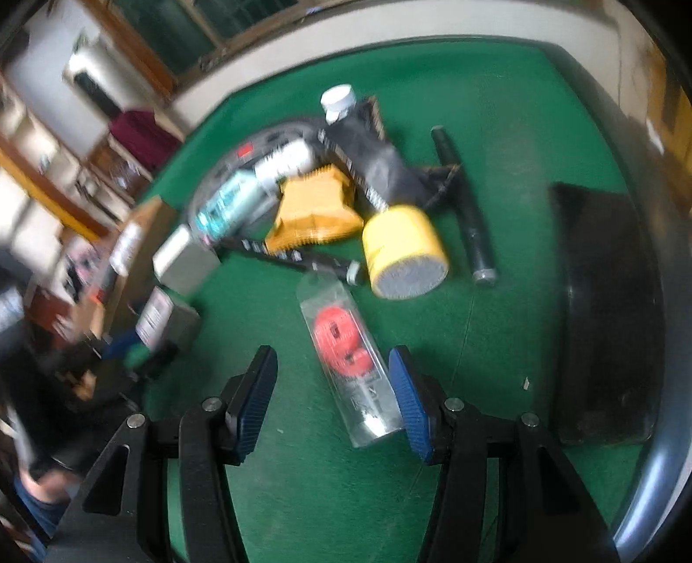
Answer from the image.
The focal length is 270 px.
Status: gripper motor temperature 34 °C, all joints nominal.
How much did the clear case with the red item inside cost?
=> I can't tell its price.
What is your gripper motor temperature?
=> My gripper motor temperature is 34 °C.
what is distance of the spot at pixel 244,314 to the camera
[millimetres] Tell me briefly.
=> The spot at pixel 244,314 sits about 194 millimeters away.
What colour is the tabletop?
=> The tabletop is green.
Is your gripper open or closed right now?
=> My gripper is open.
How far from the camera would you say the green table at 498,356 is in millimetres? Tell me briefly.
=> Maybe 122 millimeters.
